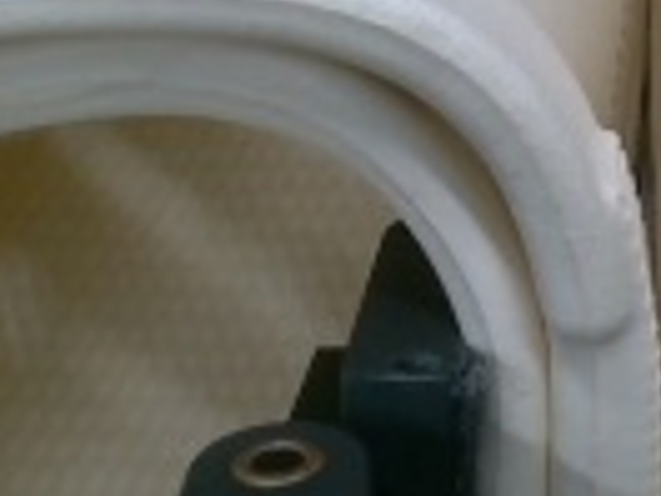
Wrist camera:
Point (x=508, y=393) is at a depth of 0.078 m.
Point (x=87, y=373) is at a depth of 0.185 m.
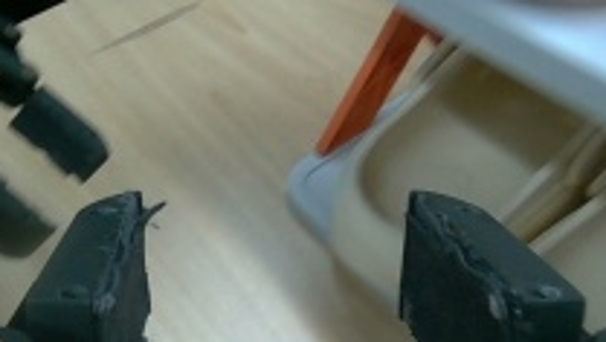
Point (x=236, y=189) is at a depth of 0.357 m.
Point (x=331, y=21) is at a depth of 0.457 m.
